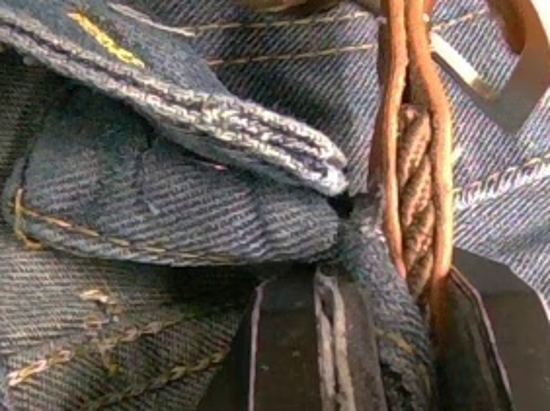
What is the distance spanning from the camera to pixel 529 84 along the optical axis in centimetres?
9.2

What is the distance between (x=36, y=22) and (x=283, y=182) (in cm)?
3.3

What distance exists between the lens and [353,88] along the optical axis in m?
0.125

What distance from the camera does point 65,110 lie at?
103mm

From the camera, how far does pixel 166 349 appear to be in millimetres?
100

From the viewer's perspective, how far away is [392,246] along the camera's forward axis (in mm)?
85

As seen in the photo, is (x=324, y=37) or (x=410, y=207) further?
(x=324, y=37)

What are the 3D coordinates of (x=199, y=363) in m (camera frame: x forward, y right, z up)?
(0.100, -0.010, -0.021)

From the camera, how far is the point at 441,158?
0.085 meters

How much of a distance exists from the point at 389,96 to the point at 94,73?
32 millimetres

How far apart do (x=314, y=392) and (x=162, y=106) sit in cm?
3.4

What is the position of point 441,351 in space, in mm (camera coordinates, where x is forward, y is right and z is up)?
(79, 18, -15)

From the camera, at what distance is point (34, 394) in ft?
0.302

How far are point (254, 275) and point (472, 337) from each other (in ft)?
0.115

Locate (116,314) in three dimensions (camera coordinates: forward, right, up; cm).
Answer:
(9.9, -2.0, -1.4)

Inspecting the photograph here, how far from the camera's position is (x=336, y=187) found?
8.7 cm

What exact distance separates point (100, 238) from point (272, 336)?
0.111 feet

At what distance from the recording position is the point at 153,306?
3.97 inches
